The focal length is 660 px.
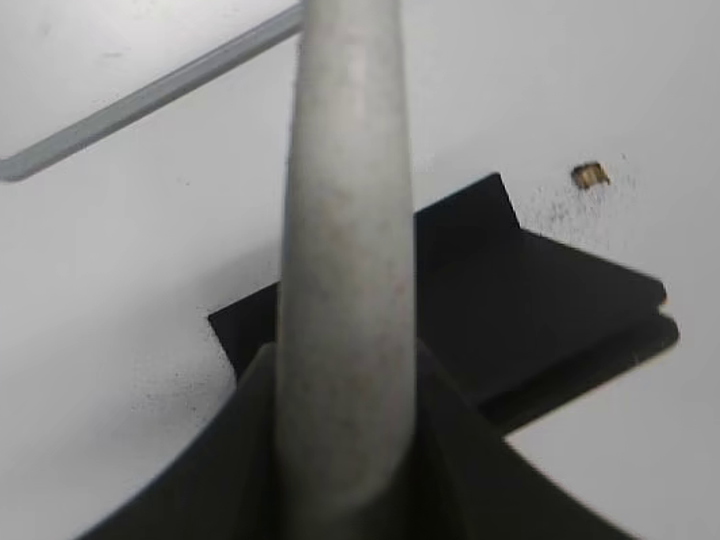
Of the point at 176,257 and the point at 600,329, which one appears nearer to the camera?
the point at 600,329

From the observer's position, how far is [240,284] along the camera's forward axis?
31.5 centimetres

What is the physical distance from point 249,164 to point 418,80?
8.8cm

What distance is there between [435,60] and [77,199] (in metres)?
0.174

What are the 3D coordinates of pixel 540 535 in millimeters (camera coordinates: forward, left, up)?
(66, -18, -26)

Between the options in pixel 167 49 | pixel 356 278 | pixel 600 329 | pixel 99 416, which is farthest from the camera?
pixel 99 416

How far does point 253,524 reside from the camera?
6.9 cm

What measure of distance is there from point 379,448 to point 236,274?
239mm

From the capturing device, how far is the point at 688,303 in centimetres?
36.0

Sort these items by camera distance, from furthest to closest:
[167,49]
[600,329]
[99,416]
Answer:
1. [99,416]
2. [167,49]
3. [600,329]

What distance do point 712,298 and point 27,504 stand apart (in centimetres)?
36.4

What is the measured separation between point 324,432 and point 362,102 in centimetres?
4.3

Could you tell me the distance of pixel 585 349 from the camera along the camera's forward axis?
0.704 ft

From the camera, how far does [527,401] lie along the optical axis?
0.696 feet

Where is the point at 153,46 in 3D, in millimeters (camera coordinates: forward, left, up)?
(281, 88, 95)

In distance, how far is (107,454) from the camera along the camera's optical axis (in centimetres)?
32.3

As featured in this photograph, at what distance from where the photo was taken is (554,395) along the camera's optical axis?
0.213 meters

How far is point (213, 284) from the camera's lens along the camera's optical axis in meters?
0.313

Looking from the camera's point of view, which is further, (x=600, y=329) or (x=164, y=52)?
(x=164, y=52)

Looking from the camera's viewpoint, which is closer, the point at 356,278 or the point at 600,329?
the point at 356,278

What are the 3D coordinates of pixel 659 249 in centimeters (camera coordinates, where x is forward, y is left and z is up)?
(35.0, -15.6, 1.1)

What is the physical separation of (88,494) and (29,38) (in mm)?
212

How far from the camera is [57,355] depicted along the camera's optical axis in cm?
30.8
